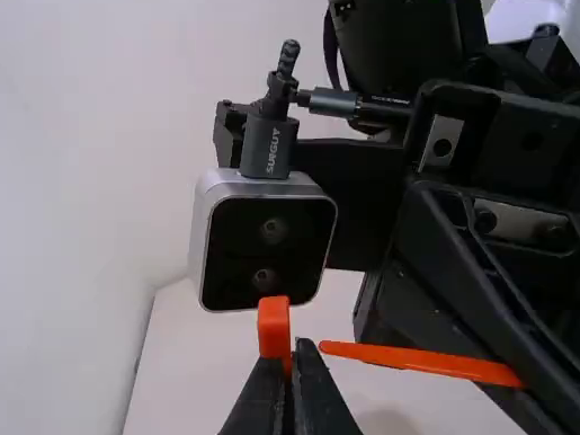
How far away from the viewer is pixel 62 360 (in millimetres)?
626

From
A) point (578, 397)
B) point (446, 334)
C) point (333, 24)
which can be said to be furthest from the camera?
point (333, 24)

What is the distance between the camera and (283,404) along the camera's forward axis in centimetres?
7.2

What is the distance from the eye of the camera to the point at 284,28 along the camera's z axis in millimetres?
829

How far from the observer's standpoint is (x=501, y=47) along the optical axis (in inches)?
8.70

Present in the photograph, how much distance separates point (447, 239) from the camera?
0.374 feet

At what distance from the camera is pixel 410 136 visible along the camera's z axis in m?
0.148

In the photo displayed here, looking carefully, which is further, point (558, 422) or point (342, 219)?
point (342, 219)

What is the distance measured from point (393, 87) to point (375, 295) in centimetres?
10.3

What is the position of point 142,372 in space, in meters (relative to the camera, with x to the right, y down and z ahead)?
(-0.257, 0.270, 0.769)

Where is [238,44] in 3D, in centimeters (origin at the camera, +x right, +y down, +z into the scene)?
(-9.9, -33.0, 82.8)

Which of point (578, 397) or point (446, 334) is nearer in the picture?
point (578, 397)

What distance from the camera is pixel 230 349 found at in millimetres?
727

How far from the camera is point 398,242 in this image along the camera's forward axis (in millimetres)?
135

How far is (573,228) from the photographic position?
0.125 m

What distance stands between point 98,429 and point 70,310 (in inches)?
7.24

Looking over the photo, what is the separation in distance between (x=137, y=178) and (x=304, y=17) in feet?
1.518

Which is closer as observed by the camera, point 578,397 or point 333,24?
point 578,397

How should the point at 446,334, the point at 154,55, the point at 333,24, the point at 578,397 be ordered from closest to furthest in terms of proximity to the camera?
the point at 578,397
the point at 446,334
the point at 333,24
the point at 154,55

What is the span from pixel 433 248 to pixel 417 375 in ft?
1.555

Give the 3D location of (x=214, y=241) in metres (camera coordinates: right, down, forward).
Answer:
(-0.022, 0.007, 0.131)

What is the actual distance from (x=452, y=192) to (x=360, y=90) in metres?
0.103

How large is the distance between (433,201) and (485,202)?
0.053 feet
